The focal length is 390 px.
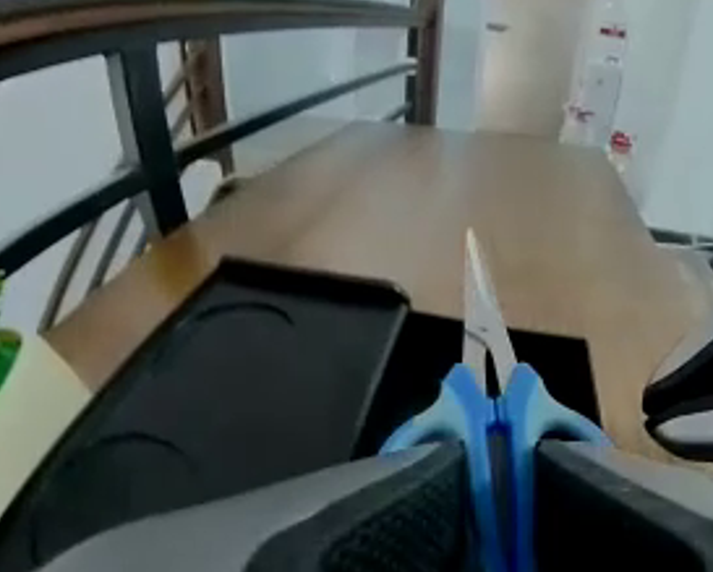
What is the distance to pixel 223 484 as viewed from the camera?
0.18 metres

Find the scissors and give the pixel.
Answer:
(497, 479)

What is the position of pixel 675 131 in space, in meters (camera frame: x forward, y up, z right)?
(1.678, 0.922, 1.807)

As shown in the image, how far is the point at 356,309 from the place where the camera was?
0.902ft

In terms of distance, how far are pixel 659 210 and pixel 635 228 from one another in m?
2.11

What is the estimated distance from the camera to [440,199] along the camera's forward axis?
0.60m

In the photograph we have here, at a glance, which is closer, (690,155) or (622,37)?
(690,155)

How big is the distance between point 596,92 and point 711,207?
1.61 m

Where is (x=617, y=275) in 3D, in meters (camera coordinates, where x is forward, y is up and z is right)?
(0.404, 0.009, 0.311)

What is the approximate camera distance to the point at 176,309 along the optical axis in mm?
287

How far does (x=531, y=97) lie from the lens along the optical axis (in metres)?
3.59

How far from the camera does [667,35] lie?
1655 millimetres

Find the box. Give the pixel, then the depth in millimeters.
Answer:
(184,427), 213 millimeters

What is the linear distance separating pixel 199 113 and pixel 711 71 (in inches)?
136.48

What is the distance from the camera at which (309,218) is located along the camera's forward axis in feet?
1.86

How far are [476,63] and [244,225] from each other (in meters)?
3.88

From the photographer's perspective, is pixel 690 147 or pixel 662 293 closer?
pixel 662 293

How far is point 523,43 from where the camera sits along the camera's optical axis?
3.31m

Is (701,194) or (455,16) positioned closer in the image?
(701,194)
